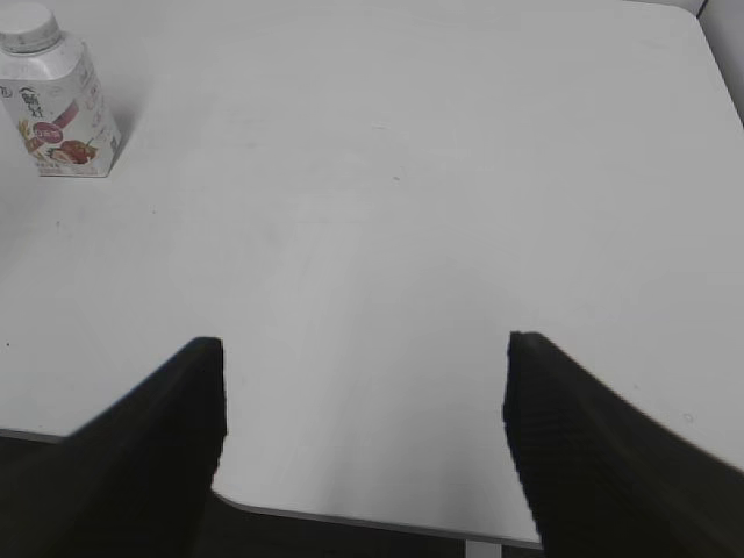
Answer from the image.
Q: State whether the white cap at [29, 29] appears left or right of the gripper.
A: left
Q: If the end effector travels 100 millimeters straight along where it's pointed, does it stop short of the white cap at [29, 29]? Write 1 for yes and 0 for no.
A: 1
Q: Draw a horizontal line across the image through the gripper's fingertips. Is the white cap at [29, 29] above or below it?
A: above
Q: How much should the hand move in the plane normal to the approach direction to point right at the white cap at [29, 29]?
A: 216 millimeters left, 54 millimeters up
